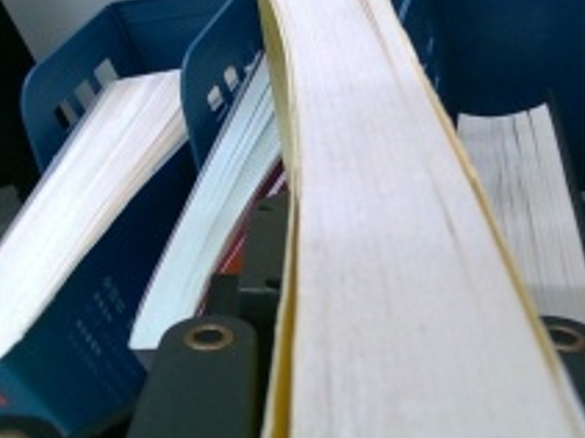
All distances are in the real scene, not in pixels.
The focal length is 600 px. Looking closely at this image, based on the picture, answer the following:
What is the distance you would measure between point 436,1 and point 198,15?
0.387 feet

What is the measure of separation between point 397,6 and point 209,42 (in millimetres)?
85

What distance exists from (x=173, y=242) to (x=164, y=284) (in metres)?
0.018

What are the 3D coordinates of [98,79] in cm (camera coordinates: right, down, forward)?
(-9.7, -7.0, 30.1)

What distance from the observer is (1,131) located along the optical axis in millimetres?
1575

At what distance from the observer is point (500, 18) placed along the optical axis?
25.1 cm

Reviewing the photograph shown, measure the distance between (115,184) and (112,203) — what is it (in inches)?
0.48

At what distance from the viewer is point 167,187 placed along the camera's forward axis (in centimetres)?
23.8

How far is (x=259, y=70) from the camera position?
0.265m

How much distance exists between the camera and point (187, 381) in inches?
2.64

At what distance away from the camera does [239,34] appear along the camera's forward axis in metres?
0.263

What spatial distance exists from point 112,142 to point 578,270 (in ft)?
0.601

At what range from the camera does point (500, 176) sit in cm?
22.3

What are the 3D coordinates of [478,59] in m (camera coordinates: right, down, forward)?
(0.083, -0.071, 0.265)

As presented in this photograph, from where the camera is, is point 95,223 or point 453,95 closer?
point 95,223

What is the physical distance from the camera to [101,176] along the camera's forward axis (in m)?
0.236

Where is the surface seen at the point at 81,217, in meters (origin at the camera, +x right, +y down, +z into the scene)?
(-0.076, -0.001, 0.218)

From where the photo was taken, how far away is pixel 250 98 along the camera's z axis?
9.65 inches

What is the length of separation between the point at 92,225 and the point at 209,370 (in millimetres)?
156

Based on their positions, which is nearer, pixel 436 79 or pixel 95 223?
pixel 95 223
